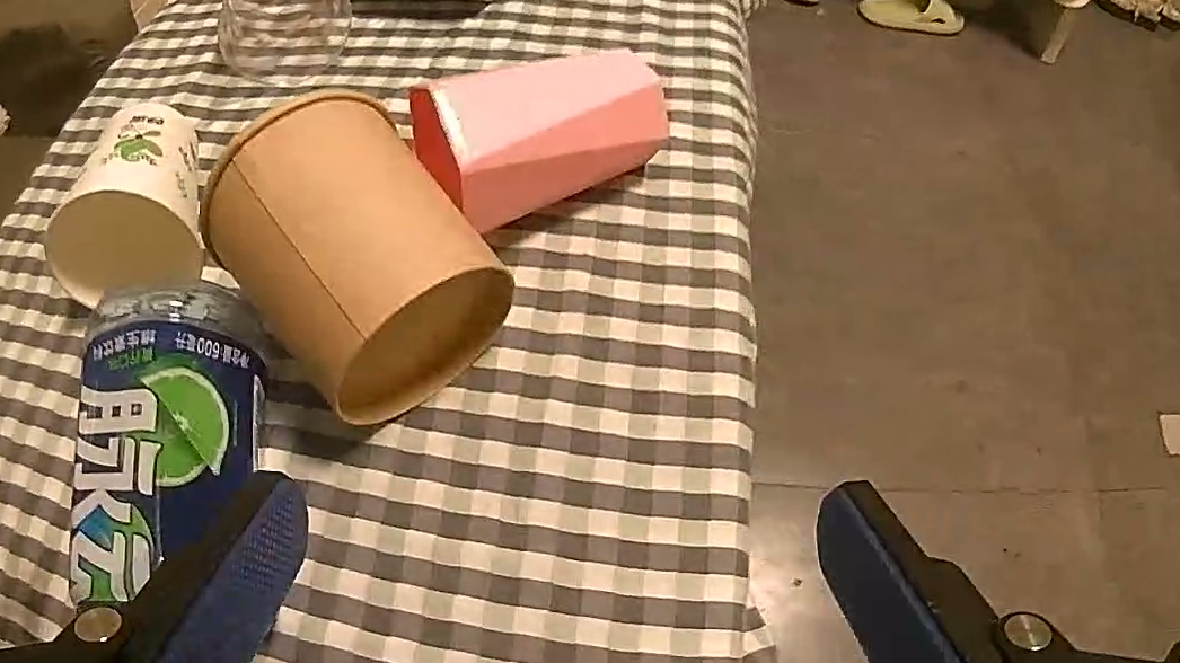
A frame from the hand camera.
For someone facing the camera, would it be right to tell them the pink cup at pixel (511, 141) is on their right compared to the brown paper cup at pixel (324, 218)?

no

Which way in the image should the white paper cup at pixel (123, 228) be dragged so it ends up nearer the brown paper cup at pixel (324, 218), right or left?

right

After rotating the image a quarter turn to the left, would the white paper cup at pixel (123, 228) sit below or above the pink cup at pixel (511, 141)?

below

